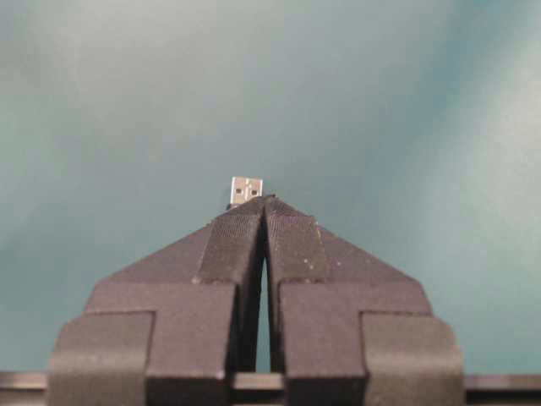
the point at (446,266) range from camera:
8.2 inches.
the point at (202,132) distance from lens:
8.9 inches.
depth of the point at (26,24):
8.3 inches.
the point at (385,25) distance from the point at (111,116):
4.8 inches.
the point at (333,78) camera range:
9.3 inches.
